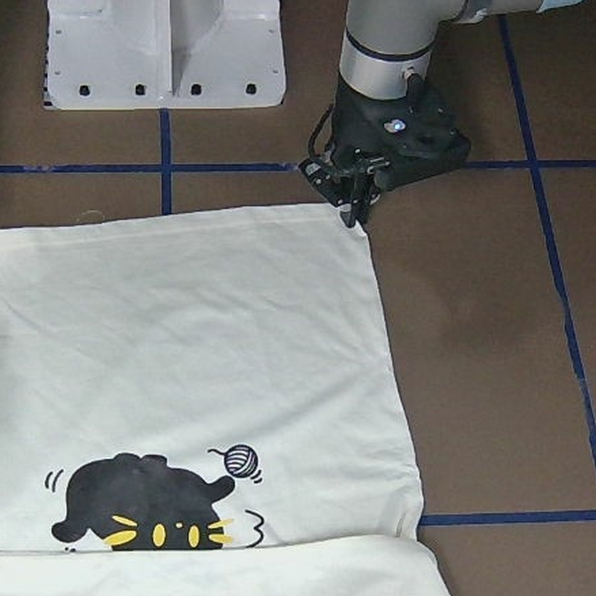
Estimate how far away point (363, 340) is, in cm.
92.2
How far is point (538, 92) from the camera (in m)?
1.070
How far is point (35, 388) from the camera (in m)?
0.882
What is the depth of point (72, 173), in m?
0.994
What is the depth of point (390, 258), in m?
0.964
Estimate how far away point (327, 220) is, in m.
0.974
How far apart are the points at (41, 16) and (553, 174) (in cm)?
60.4
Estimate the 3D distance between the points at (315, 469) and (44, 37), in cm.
59.6
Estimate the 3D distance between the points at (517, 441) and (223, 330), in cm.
30.0
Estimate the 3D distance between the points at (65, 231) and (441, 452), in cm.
43.5
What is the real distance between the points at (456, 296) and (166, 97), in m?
0.380
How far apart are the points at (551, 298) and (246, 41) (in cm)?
44.9
